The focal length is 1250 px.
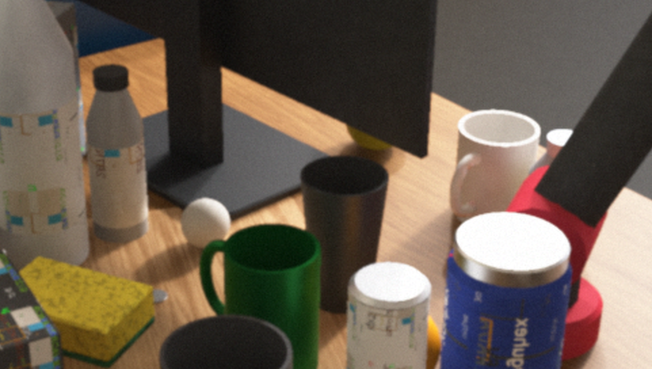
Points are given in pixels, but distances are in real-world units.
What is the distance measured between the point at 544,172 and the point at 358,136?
32.1 cm

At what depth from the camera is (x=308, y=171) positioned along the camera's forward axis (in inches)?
39.09

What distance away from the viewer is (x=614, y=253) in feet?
3.623

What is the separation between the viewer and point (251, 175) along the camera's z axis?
1.199m

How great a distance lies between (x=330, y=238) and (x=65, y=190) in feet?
0.745

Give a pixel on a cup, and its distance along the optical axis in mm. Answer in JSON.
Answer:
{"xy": [343, 220], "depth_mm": 961}

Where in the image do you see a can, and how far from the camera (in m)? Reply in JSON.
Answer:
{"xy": [385, 362], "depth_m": 0.806}

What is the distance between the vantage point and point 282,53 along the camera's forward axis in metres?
1.104

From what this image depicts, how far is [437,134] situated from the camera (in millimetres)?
1309

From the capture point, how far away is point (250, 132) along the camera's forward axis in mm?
1283

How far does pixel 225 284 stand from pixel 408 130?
0.214 meters

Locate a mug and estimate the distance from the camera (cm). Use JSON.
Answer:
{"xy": [271, 290], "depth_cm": 87.9}

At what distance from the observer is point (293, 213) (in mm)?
1156

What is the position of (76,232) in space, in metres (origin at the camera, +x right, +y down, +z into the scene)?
(-0.210, 0.040, 1.056)

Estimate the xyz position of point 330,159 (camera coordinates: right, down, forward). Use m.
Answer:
(0.003, -0.020, 1.006)

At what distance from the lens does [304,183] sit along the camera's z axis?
96.6 cm
